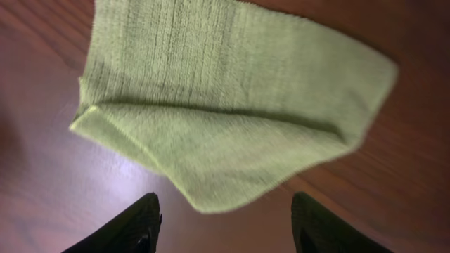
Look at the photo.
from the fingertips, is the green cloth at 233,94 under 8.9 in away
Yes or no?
yes
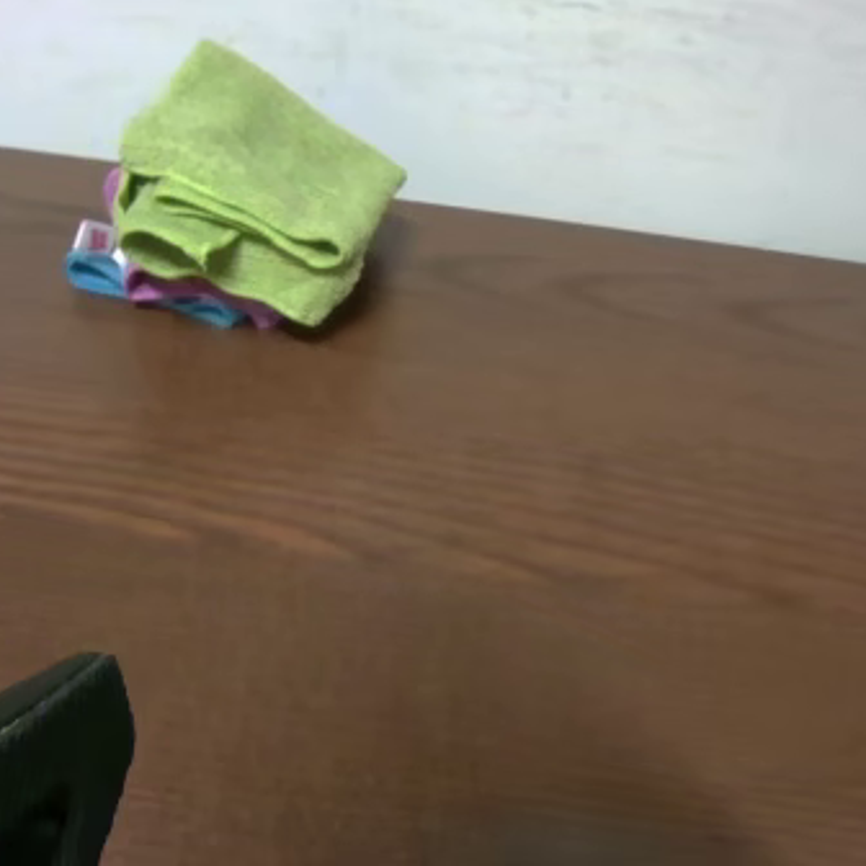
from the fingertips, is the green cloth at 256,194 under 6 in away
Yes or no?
no
